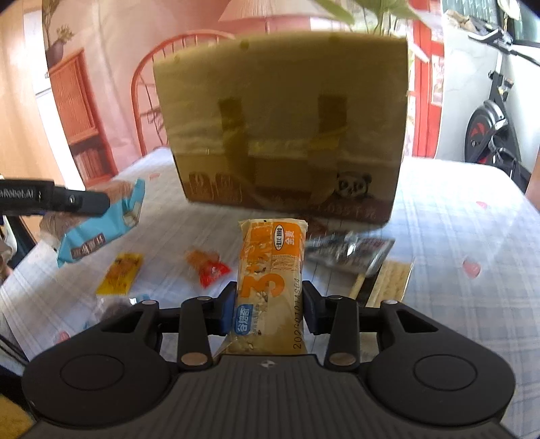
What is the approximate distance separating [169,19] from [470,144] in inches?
62.66

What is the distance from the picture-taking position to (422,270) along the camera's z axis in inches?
8.83

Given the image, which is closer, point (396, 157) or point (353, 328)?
point (353, 328)

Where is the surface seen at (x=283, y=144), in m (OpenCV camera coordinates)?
(0.018, -0.088, 0.268)

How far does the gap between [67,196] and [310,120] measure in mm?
229

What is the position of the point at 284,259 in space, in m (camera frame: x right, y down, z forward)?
(0.008, 0.017, 0.126)

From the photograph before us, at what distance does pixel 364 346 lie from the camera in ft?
0.510

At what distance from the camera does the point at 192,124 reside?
11.48 inches

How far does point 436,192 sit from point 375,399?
15.30 inches

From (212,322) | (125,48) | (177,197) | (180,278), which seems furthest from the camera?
(125,48)

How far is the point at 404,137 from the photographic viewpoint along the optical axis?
22.0 cm

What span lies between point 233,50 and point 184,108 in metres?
0.102

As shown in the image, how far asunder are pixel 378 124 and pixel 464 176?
30.3cm

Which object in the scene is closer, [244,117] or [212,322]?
[212,322]

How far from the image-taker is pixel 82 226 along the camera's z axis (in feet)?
0.490

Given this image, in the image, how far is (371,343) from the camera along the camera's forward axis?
15.6cm

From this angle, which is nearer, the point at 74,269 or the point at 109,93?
the point at 74,269

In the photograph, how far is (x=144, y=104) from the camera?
60.8 cm

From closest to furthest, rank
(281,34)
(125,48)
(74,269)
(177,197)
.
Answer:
(281,34)
(74,269)
(177,197)
(125,48)

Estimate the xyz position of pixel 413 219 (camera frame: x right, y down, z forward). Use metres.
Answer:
(0.190, -0.007, 0.290)

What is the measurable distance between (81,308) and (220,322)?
260mm

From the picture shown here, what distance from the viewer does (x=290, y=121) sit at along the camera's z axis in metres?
0.249

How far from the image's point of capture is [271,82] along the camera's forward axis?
0.227 meters
